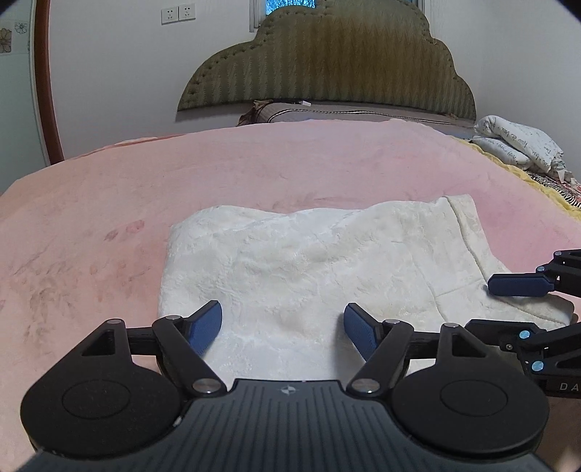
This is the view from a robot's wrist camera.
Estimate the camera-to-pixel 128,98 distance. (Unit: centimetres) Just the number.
105.6
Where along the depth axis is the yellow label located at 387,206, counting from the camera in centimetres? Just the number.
yellow label not found
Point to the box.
not in frame
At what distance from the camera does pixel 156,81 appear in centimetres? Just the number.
105.3
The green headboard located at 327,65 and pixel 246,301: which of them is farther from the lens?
green headboard located at 327,65
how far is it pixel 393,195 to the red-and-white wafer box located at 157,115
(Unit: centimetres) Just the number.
no red-and-white wafer box in this image
